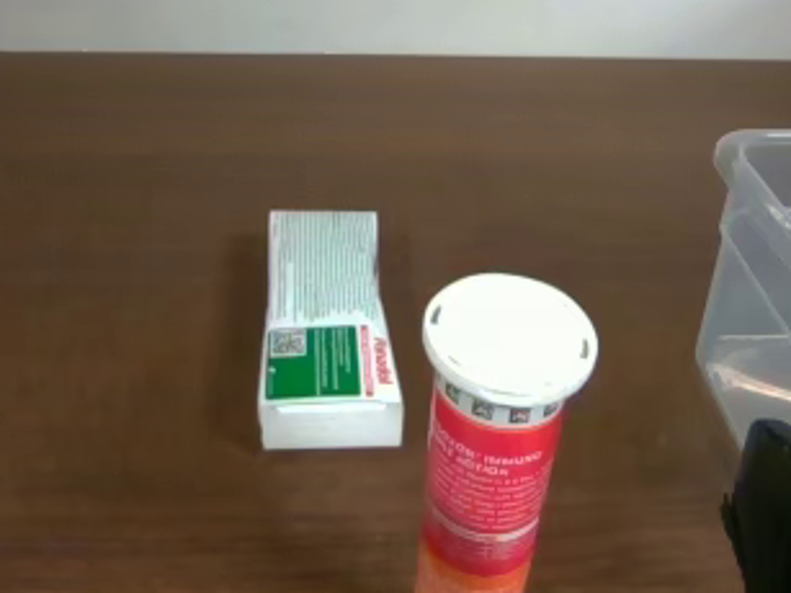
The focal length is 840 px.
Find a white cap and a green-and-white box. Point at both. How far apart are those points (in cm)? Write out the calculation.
White cap: pixel (508, 328), depth ≈ 16.4 cm
Green-and-white box: pixel (331, 400), depth ≈ 29.4 cm
Offset across the image ≈ 6.1 cm
Depth offset = 29.4 - 16.4 = 13.0 cm
Total distance = sqrt(offset across the image^2 + depth offset^2) = sqrt(6.1^2 + 13.0^2) = 14.4 cm
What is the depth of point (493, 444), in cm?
16.1
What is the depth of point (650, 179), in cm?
47.6
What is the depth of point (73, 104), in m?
0.550
